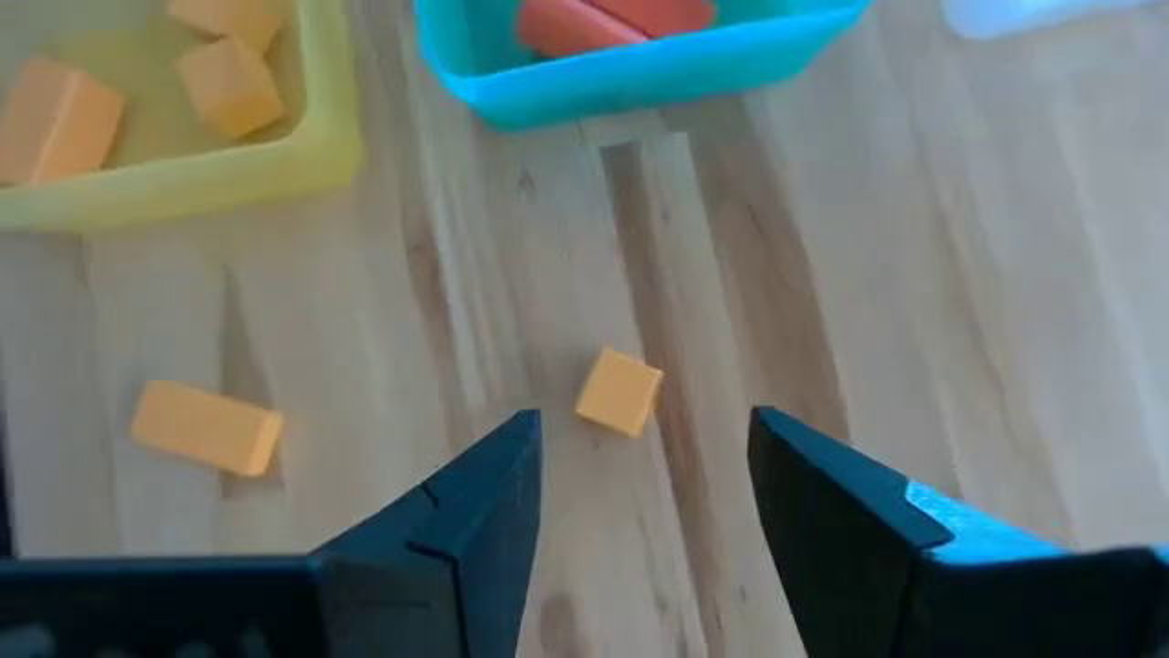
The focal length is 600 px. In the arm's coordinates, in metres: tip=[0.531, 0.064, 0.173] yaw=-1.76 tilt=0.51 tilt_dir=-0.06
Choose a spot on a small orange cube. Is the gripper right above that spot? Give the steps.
Small orange cube: at (620, 393)
Going straight down, the gripper lands at: (642, 422)
Offset right in the picture ≈ -0.010 m
Offset up in the picture ≈ 0.012 m
Picture right, in the arm's axes = (cos(yaw), sin(yaw)) = (cos(-1.76), sin(-1.76)) = (-0.188, -0.982)
Picture up, in the arm's axes = (-sin(yaw), cos(yaw)) = (0.982, -0.188)
Move = offset right · picture right + offset up · picture up = -0.010 · (-0.188, -0.982) + 0.012 · (0.982, -0.188) = (0.014, 0.008) m
Target = tip + move = (0.531, 0.064) + (0.014, 0.008) = (0.545, 0.072) m
Length of the move = √(0.014² + 0.008²) = 0.016 m
Lined up (within 0.02 m)? 0.016 < 0.02, so yes
